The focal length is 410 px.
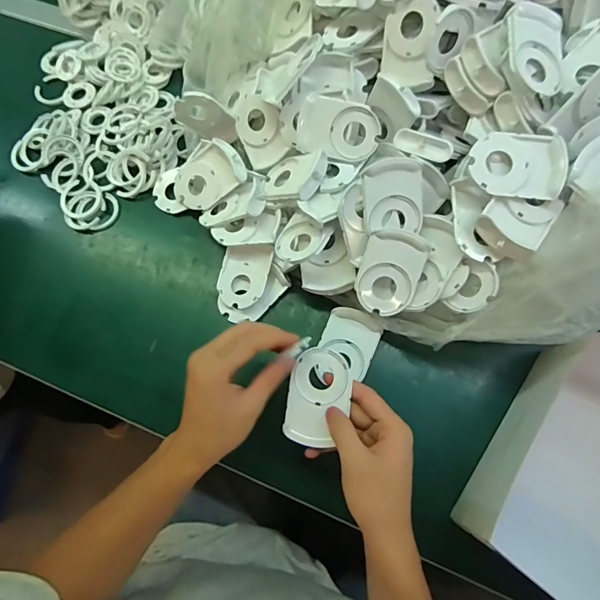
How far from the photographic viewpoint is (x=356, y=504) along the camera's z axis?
1.053 feet

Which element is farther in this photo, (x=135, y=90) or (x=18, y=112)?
(x=18, y=112)

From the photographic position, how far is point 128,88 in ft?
1.82

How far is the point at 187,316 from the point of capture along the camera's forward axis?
464 mm

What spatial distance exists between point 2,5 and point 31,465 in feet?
3.59

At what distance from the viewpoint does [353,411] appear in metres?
0.37

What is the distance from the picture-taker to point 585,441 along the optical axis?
0.47 m

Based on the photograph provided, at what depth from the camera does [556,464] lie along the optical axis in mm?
490

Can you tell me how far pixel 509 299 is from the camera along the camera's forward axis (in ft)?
1.18

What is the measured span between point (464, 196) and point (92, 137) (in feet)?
1.57

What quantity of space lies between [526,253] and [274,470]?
0.33 metres

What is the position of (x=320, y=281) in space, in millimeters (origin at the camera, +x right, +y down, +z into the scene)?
(22, -20, 435)

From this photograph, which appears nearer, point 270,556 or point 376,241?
point 376,241

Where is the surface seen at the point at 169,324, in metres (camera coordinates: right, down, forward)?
(-0.147, 0.027, 0.462)

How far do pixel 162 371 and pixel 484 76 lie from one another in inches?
17.38

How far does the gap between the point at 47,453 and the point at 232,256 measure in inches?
42.22

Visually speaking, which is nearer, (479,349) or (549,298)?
(549,298)

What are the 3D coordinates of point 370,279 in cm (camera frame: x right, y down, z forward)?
(7.0, -2.1, 40.1)

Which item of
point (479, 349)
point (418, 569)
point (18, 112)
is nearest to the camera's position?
point (418, 569)

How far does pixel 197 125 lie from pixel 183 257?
0.528ft

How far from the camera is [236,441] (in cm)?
35.3

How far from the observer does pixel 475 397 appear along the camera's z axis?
423 millimetres

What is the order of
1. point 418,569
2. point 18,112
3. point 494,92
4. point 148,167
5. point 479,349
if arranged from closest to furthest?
1. point 418,569
2. point 494,92
3. point 479,349
4. point 148,167
5. point 18,112
